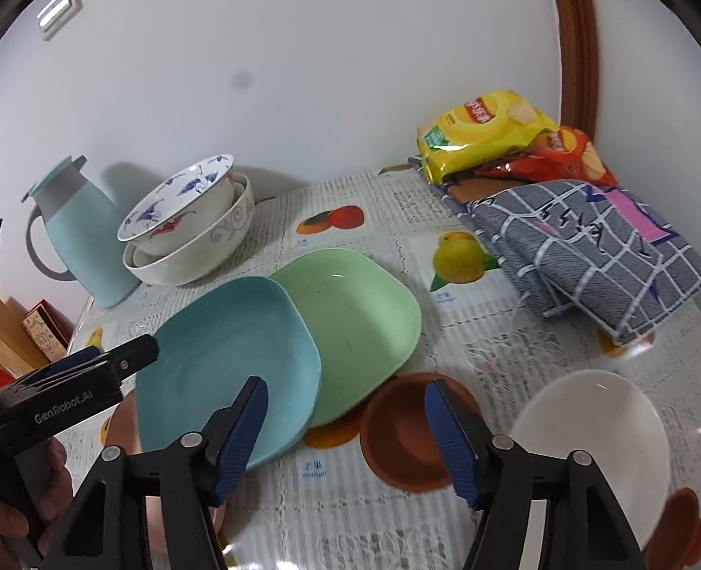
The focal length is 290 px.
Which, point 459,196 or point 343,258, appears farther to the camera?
point 459,196

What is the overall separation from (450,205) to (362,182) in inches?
5.56

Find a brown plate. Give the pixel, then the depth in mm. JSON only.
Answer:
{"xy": [401, 435], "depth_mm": 158}

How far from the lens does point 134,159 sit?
0.343 metres

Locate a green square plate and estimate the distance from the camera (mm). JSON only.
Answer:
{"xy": [359, 326], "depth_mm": 238}

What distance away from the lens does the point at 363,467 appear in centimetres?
16.2

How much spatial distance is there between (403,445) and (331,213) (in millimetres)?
286

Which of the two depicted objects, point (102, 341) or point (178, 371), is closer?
point (178, 371)

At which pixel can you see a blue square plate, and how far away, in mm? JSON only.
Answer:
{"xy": [226, 364], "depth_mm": 197}

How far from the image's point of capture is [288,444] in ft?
0.418

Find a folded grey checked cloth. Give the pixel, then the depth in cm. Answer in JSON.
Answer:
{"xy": [587, 249], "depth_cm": 20.4}

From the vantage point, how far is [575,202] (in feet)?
0.748

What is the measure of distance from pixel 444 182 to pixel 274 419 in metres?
0.326

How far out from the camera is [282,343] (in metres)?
0.186

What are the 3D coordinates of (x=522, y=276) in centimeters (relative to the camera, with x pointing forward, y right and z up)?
(21.2, 14.1, 0.9)

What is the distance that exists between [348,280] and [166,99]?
14.91 inches

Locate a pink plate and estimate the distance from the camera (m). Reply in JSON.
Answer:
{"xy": [123, 417], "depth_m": 0.191}

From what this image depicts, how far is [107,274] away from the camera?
0.323 meters

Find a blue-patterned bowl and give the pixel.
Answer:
(182, 202)

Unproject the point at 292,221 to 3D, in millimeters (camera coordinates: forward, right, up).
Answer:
(369, -75, 82)

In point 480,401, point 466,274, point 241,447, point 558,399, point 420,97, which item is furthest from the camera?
point 420,97

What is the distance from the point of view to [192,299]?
30.8 centimetres

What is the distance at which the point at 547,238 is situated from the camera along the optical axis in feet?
0.629
